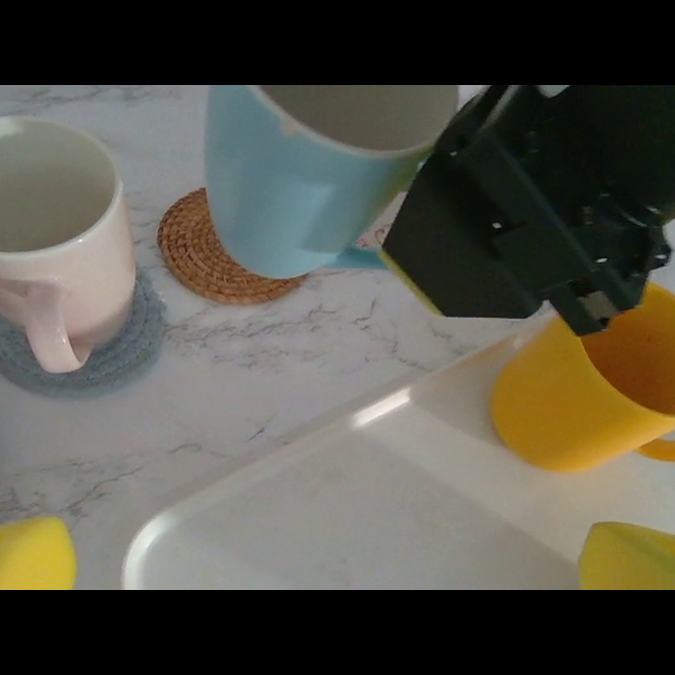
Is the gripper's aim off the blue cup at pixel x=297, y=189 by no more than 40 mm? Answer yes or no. No
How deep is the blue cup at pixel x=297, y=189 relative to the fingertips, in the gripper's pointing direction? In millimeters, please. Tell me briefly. 99 mm.
